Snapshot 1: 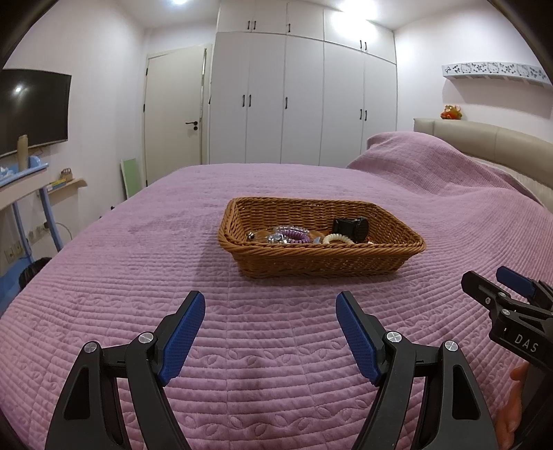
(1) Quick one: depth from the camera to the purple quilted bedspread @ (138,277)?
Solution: Roughly 0.25 m.
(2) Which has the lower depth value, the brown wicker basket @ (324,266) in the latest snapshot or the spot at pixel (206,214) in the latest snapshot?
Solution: Should be the brown wicker basket @ (324,266) in the latest snapshot.
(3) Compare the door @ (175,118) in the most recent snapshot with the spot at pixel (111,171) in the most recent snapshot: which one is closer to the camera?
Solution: The spot at pixel (111,171) in the most recent snapshot, I think.
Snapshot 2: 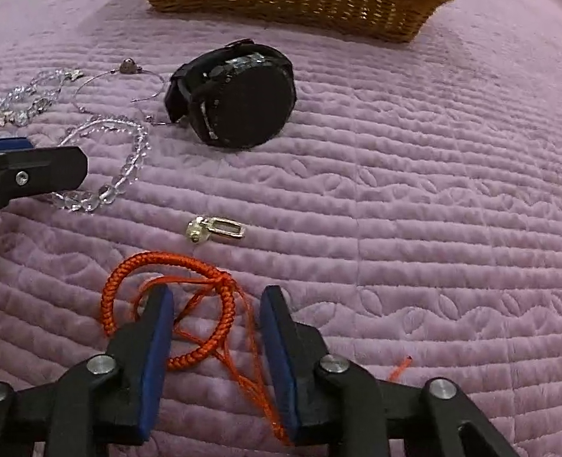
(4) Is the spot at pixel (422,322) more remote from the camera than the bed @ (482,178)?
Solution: no
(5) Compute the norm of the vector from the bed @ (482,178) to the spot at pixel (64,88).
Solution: I'd say 0.26 m.
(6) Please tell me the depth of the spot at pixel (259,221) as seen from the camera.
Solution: Looks like 0.15 m.
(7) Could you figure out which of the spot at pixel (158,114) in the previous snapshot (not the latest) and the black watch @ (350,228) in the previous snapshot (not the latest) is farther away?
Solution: Looks like the spot at pixel (158,114) in the previous snapshot (not the latest).
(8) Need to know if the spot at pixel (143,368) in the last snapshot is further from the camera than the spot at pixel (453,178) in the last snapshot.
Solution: no
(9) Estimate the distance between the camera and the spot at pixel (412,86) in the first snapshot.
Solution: Around 1.53 m.
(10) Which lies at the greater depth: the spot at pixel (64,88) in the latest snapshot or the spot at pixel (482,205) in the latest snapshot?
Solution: The spot at pixel (64,88) in the latest snapshot lies farther out.
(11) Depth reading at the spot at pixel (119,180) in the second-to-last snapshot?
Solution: The depth is 1.89 m.
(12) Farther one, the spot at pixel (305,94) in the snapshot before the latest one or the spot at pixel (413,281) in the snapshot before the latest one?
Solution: The spot at pixel (305,94) in the snapshot before the latest one is the more distant one.
